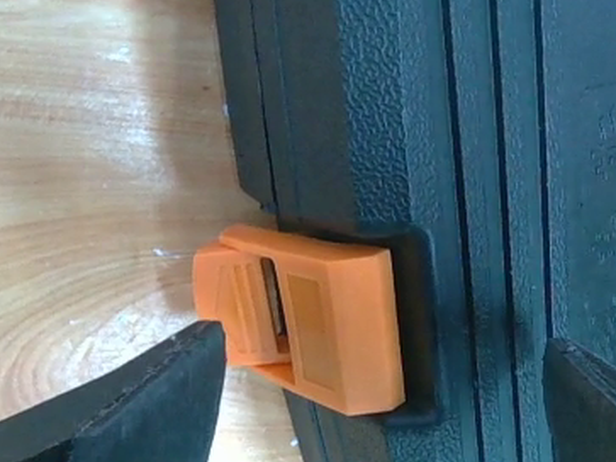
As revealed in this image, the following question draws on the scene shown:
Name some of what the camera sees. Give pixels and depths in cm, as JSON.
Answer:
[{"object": "small orange latch", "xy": [314, 318], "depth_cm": 13.7}]

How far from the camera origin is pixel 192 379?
128 millimetres

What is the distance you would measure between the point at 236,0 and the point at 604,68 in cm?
8.2

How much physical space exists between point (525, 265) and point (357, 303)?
4.1cm

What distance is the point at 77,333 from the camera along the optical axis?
0.17m

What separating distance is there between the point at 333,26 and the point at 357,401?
0.07m

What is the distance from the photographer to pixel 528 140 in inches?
5.38

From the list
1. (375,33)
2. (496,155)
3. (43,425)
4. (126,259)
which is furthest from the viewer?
(126,259)

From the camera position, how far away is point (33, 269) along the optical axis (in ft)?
0.52

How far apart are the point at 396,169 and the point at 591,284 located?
6.9 cm

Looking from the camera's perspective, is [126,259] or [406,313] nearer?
[406,313]

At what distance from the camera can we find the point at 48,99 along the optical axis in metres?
0.15

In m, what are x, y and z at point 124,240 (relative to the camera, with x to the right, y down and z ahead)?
(-0.044, 0.002, 0.168)

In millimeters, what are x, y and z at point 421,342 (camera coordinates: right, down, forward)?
(23, 23, 134)

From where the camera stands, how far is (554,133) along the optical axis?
0.459 ft

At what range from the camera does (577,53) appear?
0.14m

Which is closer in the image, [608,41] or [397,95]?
[397,95]

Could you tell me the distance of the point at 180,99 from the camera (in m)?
0.17
